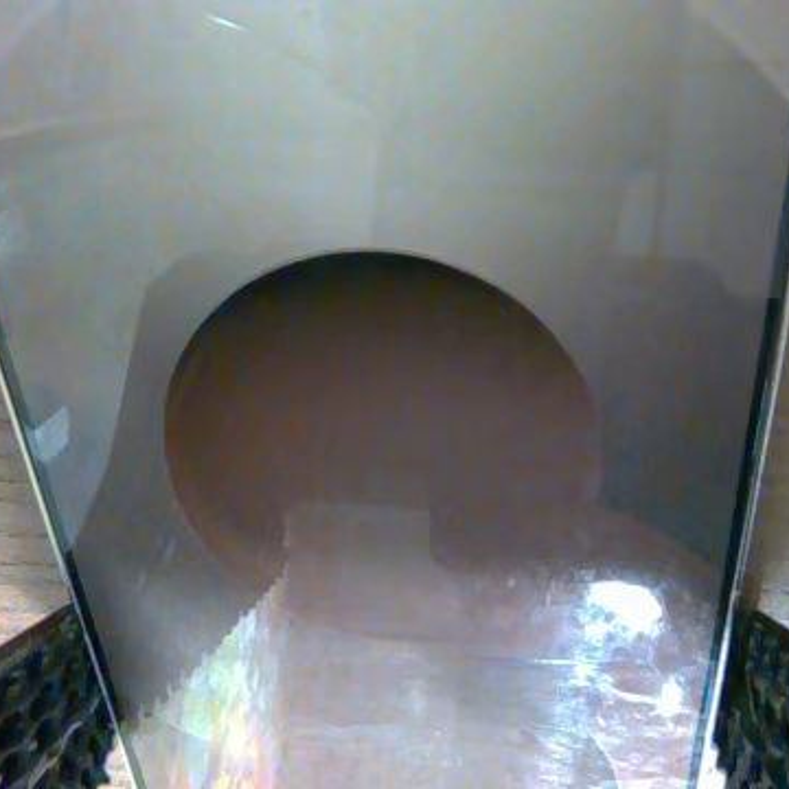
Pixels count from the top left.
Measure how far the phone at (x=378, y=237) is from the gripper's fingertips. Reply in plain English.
The separation between the fingertips and the phone at (x=378, y=237) measures 56 millimetres.
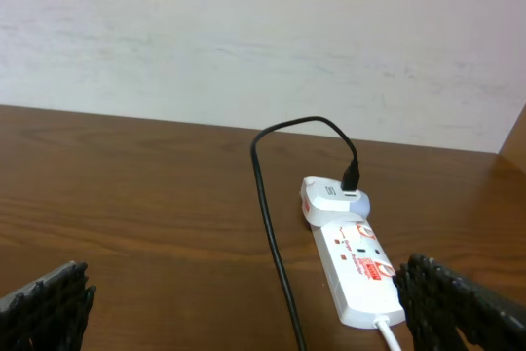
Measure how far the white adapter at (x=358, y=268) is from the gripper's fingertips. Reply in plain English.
The separation between the fingertips and the white adapter at (x=358, y=268) measures 244 millimetres.
